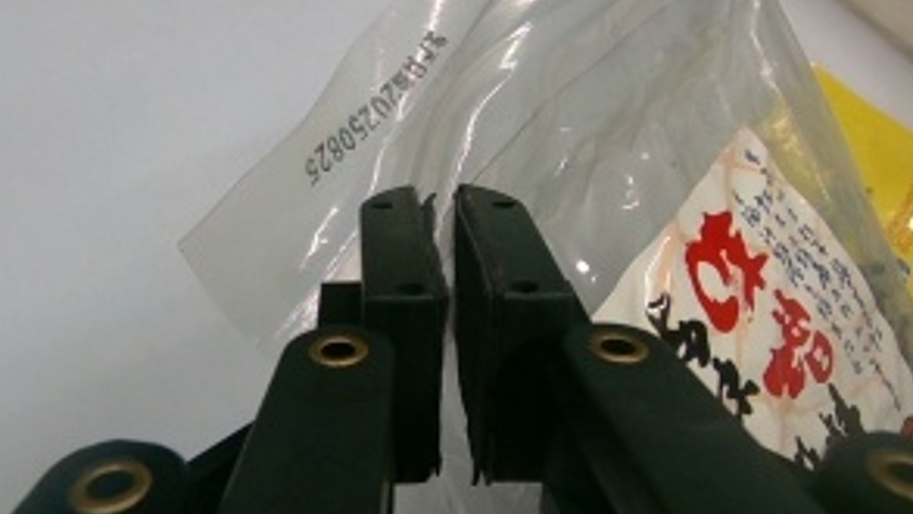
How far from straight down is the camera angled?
36 degrees
